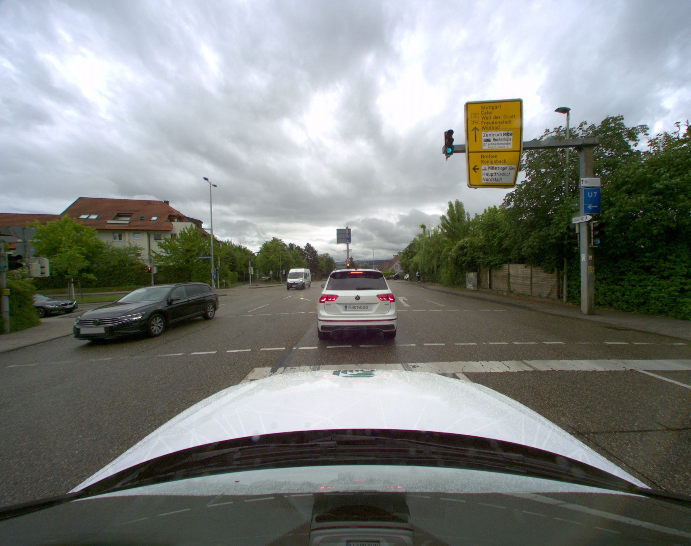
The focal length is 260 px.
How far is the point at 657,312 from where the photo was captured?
8.43m

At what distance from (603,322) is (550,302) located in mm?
4529

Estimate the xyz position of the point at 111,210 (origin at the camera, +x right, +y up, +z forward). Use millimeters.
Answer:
(-37479, 9389, 40478)

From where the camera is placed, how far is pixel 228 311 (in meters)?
12.2

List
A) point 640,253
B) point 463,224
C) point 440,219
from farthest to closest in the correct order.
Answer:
1. point 440,219
2. point 463,224
3. point 640,253

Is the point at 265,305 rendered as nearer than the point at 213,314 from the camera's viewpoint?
No

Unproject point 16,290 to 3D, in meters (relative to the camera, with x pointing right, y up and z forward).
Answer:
(-11.83, -0.68, 9.17)

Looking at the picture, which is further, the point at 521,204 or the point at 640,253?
the point at 521,204

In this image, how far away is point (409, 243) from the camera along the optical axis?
1895 inches

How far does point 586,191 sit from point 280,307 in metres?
13.1

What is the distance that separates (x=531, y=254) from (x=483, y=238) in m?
4.54

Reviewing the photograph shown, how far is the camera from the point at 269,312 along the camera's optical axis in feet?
36.7

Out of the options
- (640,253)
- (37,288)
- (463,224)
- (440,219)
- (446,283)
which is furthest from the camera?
(446,283)

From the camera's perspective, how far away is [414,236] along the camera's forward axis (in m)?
40.5

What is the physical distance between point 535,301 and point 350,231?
25.8 meters

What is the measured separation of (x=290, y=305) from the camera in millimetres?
13261

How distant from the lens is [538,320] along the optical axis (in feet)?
27.6

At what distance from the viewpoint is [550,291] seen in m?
13.2

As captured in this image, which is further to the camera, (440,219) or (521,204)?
(440,219)

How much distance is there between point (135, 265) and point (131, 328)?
36.2 metres

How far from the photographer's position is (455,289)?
21.4 metres

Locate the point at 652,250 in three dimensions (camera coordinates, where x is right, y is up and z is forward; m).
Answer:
(9.95, 0.68, 8.52)

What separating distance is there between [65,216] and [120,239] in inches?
334
